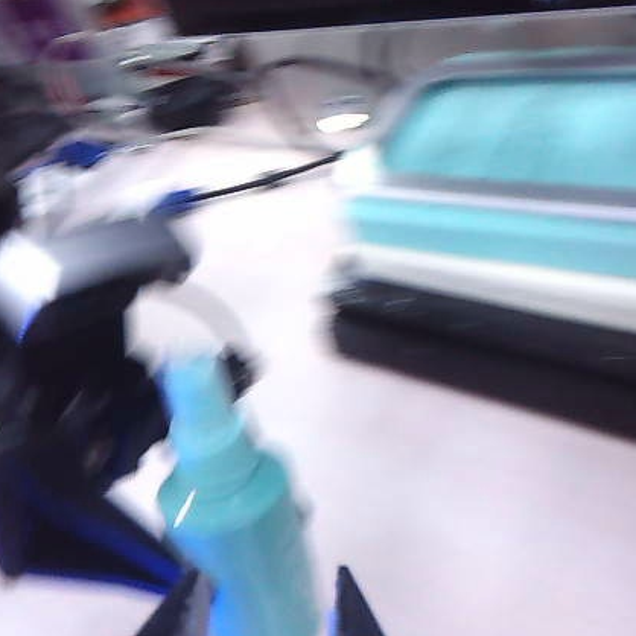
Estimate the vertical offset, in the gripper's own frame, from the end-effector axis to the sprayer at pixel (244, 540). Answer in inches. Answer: The gripper should go 3.9 in down.
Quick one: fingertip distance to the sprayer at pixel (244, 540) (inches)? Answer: Around 5.4 in to the sprayer at pixel (244, 540).
